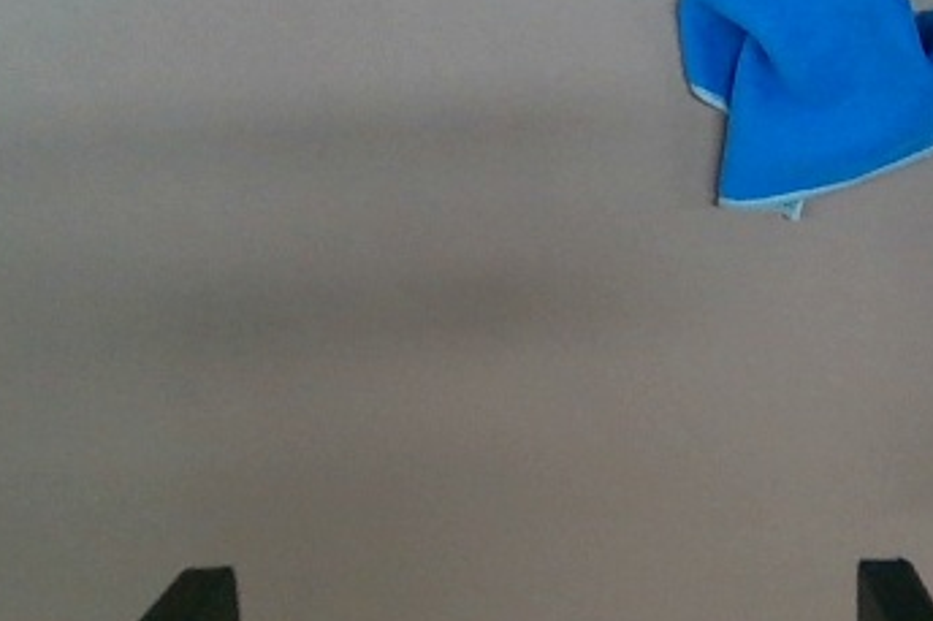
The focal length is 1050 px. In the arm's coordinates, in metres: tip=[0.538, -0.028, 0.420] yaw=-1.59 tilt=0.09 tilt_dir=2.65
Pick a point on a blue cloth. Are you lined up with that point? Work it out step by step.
Blue cloth: pixel (842, 85)
Spot straight below the gripper: (626, 154)
Offset right in the picture ≈ 0.111 m
Offset up in the picture ≈ 0.041 m
Picture right, in the arm's axes = (cos(yaw), sin(yaw)) = (cos(-1.59), sin(-1.59)) = (-0.019, -1.000)
Picture up, in the arm's axes = (-sin(yaw), cos(yaw)) = (1.000, -0.019)
Move = offset right * picture right + offset up * picture up = 0.111 * (-0.019, -1.000) + 0.041 * (1.000, -0.019) = (0.039, -0.112) m
Target = tip + move = (0.538, -0.028) + (0.039, -0.112) = (0.577, -0.140) m
Distance to move = sqrt(0.039^2 + (-0.112)^2) = 0.119 m
Lined up (within 0.02 m)? 0.119 >= 0.02, so no
